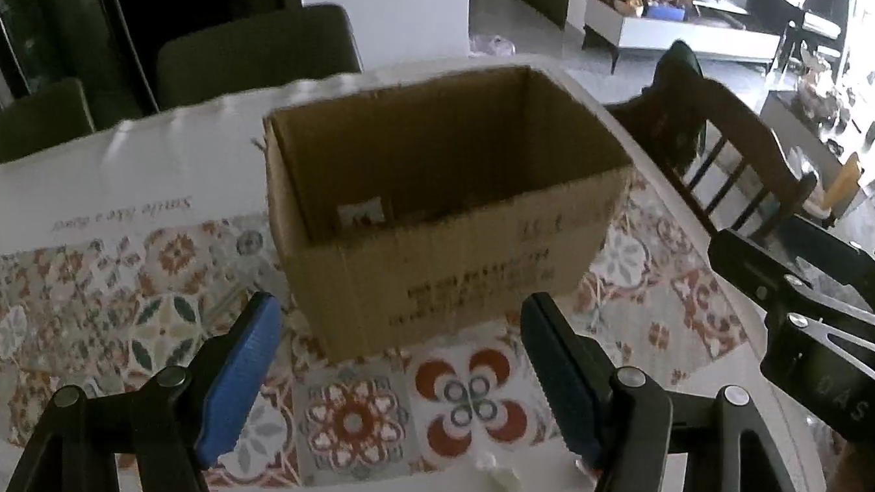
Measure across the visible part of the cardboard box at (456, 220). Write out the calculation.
Actual size ≈ 19.5 cm
Edge pixels: (425, 82), (479, 321)
Apparent size = sqrt((479 - 425)^2 + (321 - 82)^2) = 245 px
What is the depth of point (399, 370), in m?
0.293
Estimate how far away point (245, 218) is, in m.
0.419
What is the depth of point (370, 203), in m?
0.373
